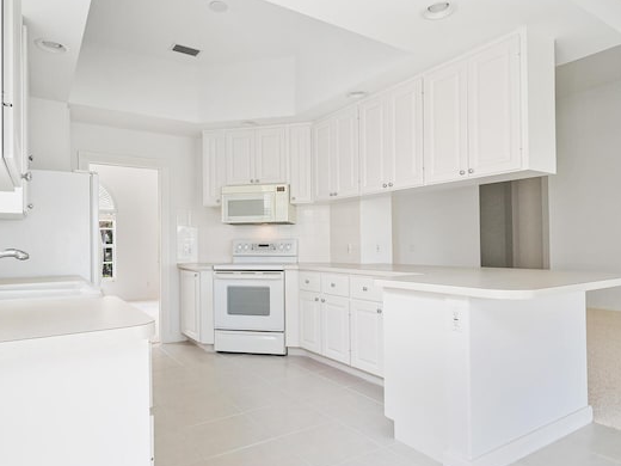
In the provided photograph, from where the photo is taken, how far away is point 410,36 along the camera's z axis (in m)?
2.62

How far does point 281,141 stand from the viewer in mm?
4406

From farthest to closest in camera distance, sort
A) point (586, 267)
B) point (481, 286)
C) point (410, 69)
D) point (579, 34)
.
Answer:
point (586, 267), point (410, 69), point (579, 34), point (481, 286)

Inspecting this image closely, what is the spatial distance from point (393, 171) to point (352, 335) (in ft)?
4.31

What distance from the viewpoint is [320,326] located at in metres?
3.74

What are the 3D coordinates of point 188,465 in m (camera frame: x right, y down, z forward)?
(-0.59, 1.13, 2.05)

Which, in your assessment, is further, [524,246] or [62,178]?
[524,246]

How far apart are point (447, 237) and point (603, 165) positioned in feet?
7.67

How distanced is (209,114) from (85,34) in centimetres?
124

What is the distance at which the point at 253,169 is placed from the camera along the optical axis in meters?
4.46

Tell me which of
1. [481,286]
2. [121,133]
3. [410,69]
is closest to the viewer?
[481,286]

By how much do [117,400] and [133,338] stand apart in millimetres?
258

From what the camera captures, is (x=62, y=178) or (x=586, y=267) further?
(x=586, y=267)

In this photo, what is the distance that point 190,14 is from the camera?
11.1 feet

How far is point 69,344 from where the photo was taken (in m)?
0.93

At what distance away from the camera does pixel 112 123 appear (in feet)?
14.2

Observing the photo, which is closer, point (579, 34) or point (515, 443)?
point (515, 443)

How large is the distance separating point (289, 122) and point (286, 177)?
0.55 metres

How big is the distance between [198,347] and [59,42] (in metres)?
3.05

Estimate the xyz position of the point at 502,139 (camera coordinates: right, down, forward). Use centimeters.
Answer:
(114, -56, 260)

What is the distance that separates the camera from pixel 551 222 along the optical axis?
6020 mm

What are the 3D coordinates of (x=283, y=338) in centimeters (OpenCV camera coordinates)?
(-26, 100, 404)

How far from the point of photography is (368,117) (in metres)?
3.61
